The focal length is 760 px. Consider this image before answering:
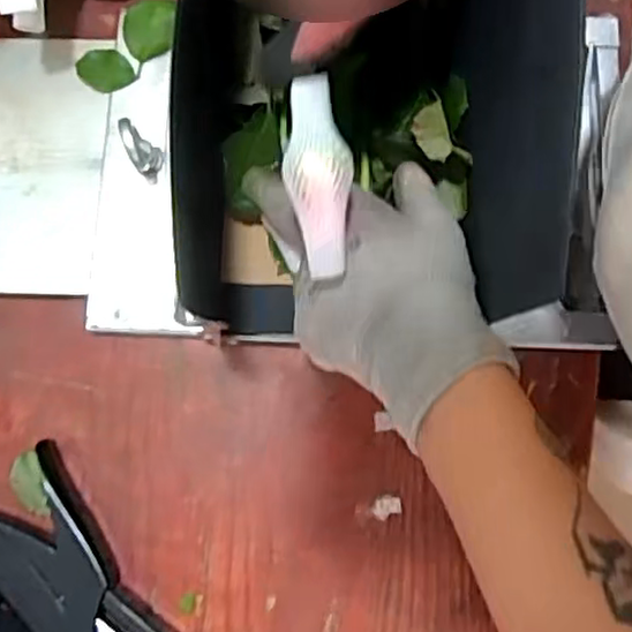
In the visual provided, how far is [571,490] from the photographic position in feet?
1.01

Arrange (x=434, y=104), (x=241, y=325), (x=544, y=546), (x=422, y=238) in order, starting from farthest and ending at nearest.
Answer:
(x=241, y=325) > (x=434, y=104) > (x=422, y=238) > (x=544, y=546)

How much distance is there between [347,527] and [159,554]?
0.11 m

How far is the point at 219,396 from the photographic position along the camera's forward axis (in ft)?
1.63

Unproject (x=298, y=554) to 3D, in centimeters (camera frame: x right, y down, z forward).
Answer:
(-1.1, 13.7, 48.7)

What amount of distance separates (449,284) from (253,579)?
9.56 inches

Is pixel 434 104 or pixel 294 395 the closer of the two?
pixel 434 104

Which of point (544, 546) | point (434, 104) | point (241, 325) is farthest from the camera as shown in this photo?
point (241, 325)

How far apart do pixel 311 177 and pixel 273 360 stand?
199 millimetres

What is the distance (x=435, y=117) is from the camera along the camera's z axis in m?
0.41

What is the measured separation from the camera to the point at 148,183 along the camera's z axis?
0.48m

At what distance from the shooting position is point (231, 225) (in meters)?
0.47

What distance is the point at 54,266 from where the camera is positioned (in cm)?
48.8

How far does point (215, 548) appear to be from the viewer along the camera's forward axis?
1.613ft

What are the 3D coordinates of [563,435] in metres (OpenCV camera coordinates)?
(0.151, 0.069, 0.483)

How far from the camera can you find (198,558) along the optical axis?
492 millimetres

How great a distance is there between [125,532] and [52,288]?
155 millimetres

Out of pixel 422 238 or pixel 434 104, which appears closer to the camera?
pixel 422 238

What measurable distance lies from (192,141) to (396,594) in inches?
11.67

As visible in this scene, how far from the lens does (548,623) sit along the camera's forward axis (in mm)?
306

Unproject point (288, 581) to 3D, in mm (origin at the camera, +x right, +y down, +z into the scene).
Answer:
(-16, 153, 486)

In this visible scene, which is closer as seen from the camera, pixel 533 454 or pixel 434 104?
pixel 533 454

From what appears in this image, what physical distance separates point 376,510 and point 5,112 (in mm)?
351
